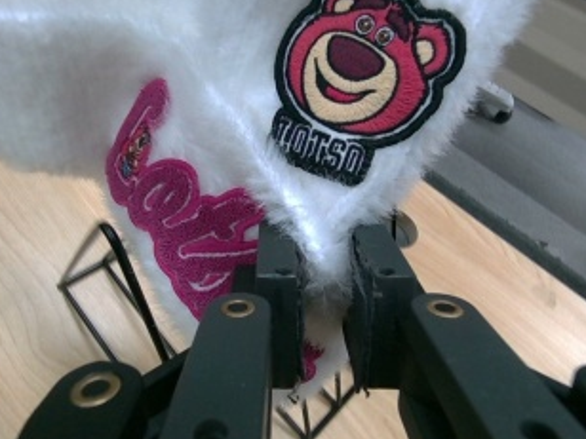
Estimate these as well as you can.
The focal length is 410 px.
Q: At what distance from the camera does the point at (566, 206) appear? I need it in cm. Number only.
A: 147.9
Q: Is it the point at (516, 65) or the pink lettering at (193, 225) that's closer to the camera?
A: pink lettering at (193, 225)
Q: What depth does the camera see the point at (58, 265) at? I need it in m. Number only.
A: 0.295
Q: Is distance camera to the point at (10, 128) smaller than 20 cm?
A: Yes.
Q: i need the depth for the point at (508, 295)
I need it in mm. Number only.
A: 383
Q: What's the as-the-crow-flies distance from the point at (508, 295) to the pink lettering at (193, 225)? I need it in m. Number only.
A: 0.363
